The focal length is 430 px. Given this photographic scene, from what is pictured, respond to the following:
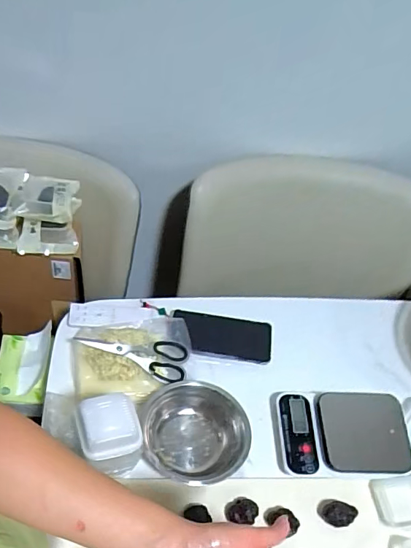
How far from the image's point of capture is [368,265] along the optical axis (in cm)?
94.2

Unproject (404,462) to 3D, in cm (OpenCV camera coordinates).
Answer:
(27.7, 26.5, 62.4)

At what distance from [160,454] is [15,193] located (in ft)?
1.578

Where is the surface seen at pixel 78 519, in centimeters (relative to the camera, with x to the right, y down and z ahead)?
(-9.7, 19.1, 29.8)

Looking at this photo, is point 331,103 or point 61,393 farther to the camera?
point 331,103

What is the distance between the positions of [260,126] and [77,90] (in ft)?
0.931

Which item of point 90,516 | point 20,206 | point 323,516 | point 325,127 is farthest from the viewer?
point 325,127

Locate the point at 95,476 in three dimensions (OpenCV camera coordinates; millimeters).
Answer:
(-88, 167, 328)

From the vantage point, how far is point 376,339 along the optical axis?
776 mm

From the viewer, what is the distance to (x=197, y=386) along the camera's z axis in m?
0.626

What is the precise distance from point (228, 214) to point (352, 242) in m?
0.234

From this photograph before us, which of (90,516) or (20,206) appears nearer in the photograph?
(90,516)

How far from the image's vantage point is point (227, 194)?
2.850ft

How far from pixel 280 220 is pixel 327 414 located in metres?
0.380

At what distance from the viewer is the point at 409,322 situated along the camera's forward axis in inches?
32.07

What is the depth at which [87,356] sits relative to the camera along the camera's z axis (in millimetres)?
635

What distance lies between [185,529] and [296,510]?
1.022ft

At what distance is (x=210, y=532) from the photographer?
0.328m

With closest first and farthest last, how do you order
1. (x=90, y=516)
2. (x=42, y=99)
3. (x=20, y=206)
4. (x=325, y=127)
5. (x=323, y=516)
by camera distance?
(x=90, y=516) < (x=323, y=516) < (x=20, y=206) < (x=42, y=99) < (x=325, y=127)

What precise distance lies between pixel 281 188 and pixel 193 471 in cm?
51.5

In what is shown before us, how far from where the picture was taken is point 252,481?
591 mm

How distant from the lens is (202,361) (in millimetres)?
698

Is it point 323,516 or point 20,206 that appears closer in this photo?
point 323,516
